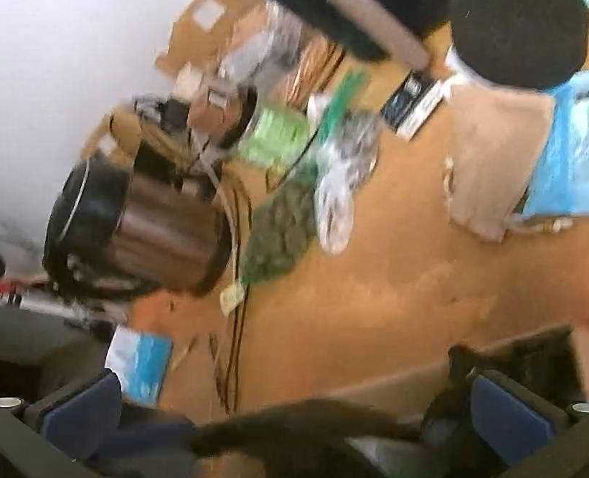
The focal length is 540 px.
Prompt: is the spot at x=328, y=51 closer than 30 centimeters to the camera
Return a boolean.
Response: false

Prompt: Which object has the greater depth, the spot at x=324, y=169 or the spot at x=128, y=155? Tell me briefly.
Response: The spot at x=128, y=155, by depth.

Prompt: Is it the spot at x=23, y=294 or the spot at x=544, y=318 that's farther from the camera? Answer in a sentence.
Response: It's the spot at x=23, y=294.

Prompt: At what distance from the camera does the spot at x=112, y=287 appear, in cm? Tell me briefly.
Response: Depth: 79.7 centimeters.

Prompt: Looking at this photo, what's the depth of the spot at x=410, y=116, in cm? Tell me briefly.
Response: Around 53.6 centimeters.

Prompt: Quick check: how far is the spot at x=324, y=169 from the spot at x=23, y=294, in cm? Answer in a sentence.
Response: It's about 189.1 centimeters.

